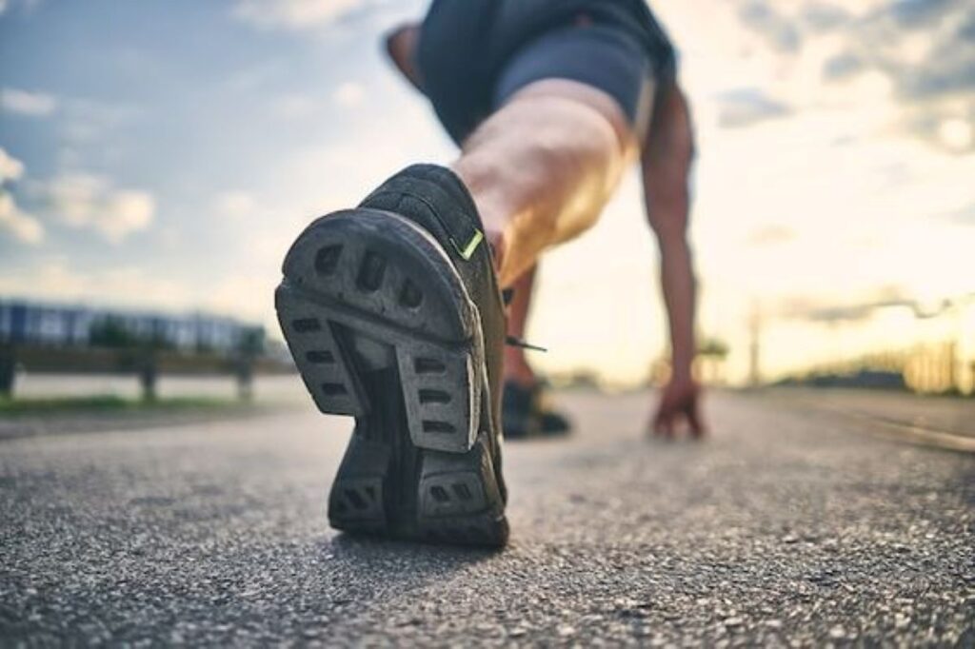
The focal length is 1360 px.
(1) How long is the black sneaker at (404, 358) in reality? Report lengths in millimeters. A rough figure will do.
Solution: 270mm
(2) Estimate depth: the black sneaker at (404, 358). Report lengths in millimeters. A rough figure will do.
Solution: 1020mm
